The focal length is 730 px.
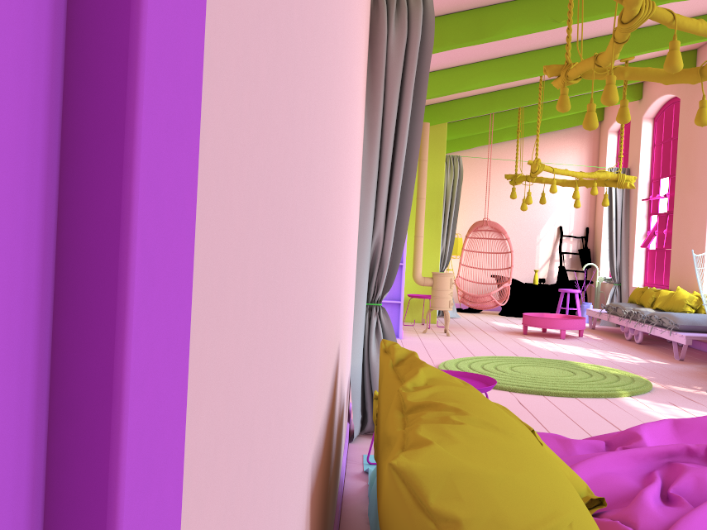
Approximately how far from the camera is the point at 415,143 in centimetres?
448

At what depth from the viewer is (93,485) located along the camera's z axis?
0.22 m

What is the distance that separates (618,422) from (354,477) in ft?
7.50

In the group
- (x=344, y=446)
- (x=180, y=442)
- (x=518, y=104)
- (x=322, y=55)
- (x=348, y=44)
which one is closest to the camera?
(x=180, y=442)

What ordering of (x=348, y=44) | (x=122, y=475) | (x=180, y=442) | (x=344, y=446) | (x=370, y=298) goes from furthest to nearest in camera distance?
(x=370, y=298), (x=344, y=446), (x=348, y=44), (x=180, y=442), (x=122, y=475)

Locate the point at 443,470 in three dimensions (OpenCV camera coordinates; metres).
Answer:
(0.15, 0.34, 1.20)

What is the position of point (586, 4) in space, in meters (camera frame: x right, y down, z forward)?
(1.96, -2.19, 6.10)

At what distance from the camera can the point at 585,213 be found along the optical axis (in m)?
14.4

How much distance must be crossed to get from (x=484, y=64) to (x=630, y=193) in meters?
5.51

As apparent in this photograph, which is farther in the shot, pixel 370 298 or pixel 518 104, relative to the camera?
pixel 518 104

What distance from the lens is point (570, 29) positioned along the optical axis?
524 cm

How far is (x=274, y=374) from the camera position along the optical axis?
0.63 meters

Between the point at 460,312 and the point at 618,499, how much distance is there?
11447 millimetres

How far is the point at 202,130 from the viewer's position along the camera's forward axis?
12.7 inches

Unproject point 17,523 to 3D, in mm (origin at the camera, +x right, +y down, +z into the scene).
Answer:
(-92, 71, 203)

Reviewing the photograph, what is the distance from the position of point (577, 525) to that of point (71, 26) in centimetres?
141

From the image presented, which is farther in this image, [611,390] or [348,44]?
[611,390]

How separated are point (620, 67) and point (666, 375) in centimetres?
342

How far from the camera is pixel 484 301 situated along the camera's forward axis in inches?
409

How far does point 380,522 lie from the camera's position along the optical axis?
1400mm

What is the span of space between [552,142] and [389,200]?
10742 millimetres

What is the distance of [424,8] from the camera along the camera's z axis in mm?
4500

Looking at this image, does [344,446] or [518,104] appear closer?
[344,446]
